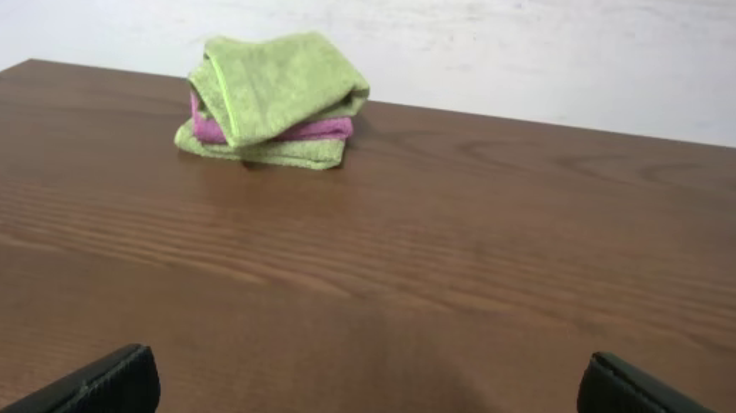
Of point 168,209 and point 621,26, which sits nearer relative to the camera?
point 168,209

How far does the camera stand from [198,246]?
362mm

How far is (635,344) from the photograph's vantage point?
1.036 ft

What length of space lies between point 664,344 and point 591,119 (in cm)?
39.0

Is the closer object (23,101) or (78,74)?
(23,101)

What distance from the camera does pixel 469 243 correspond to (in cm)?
39.2

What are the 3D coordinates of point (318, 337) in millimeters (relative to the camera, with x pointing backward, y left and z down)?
(-300, 32, 85)

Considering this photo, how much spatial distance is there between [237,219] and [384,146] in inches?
7.74

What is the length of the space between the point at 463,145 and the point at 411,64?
15.6 cm

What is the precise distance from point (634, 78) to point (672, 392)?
2.059ft

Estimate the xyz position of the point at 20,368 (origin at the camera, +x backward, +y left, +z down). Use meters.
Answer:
(-0.264, 0.202, 0.094)

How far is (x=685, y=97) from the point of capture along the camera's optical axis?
59.8 cm

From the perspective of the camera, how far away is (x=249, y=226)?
38.7 centimetres

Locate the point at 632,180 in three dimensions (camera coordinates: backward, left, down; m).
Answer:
(-0.504, -0.290, -0.028)

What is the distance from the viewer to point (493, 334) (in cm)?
31.3

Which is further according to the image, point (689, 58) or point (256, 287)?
point (689, 58)

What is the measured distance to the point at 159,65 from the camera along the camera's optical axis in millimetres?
666

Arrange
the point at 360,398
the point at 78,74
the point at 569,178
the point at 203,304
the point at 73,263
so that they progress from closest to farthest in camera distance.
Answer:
the point at 360,398
the point at 203,304
the point at 73,263
the point at 569,178
the point at 78,74

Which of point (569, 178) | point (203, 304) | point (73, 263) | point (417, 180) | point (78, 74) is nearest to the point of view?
point (203, 304)

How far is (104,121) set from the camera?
521mm

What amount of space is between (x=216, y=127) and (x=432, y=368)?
11.69 inches

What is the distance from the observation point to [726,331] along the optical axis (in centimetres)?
33.1

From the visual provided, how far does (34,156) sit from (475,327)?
446 mm
